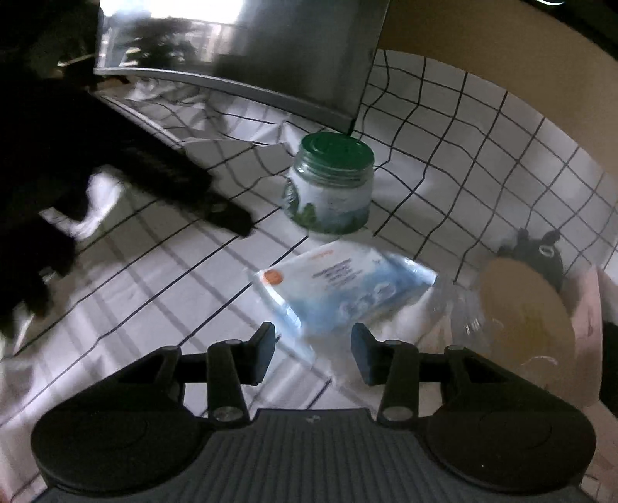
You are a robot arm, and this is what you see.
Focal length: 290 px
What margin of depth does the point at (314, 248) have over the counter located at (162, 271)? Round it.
Approx. 4 cm
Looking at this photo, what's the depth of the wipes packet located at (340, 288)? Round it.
Approx. 22 cm
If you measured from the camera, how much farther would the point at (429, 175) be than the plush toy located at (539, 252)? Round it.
Approx. 8 cm
